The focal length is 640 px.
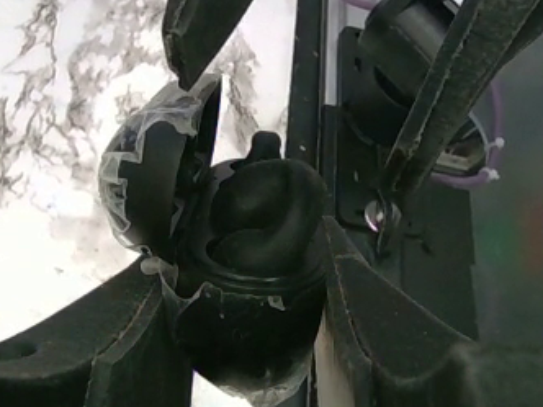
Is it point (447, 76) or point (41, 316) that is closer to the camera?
point (447, 76)

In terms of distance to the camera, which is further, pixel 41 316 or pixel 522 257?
pixel 522 257

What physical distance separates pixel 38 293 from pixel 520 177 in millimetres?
399

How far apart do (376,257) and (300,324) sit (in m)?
0.38

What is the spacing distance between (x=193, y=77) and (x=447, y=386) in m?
0.08

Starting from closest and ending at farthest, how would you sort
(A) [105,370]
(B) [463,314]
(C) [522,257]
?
1. (A) [105,370]
2. (B) [463,314]
3. (C) [522,257]

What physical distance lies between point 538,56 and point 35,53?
0.48 m

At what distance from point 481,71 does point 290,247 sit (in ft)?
0.13

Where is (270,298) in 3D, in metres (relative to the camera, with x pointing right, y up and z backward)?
(0.000, -0.013, -0.092)

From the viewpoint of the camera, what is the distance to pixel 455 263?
49.0 centimetres

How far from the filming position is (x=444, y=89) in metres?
0.09

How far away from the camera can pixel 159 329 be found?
91mm

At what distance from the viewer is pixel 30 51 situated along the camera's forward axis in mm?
473

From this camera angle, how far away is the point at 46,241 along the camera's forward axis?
0.41 metres

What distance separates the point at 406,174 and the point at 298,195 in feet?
0.07

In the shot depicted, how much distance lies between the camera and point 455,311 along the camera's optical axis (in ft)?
1.55

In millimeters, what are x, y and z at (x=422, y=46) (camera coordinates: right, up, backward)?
(97, 101, -402)

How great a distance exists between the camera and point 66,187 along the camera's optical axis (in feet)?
1.42

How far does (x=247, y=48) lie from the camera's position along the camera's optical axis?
0.53 m

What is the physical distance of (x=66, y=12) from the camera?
19.63 inches

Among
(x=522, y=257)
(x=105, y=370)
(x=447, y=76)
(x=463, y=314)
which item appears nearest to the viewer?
(x=105, y=370)

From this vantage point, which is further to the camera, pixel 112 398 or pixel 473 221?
pixel 473 221

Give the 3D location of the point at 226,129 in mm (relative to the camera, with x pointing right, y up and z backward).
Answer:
(-34, 57, -490)
